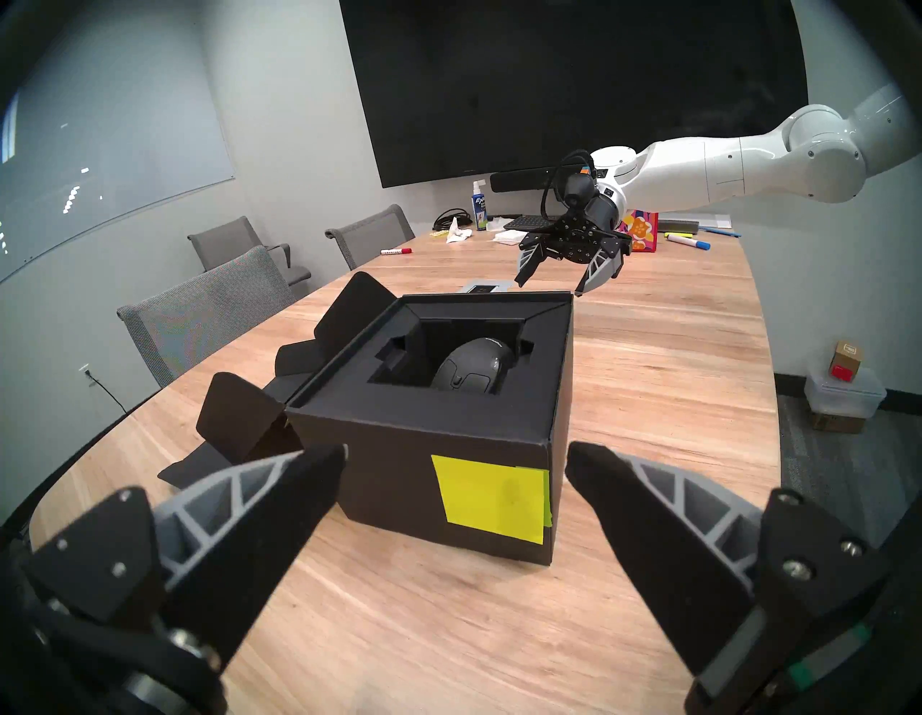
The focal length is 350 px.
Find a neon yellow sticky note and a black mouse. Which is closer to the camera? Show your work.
Neon yellow sticky note: at (488, 497), depth: about 24.1 cm
Black mouse: at (475, 366), depth: about 33.0 cm
Compare the depths: 24.1 < 33.0
Closer to the camera: neon yellow sticky note
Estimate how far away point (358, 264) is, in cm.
127.4
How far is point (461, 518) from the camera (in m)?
0.265
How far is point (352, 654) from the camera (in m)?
0.241
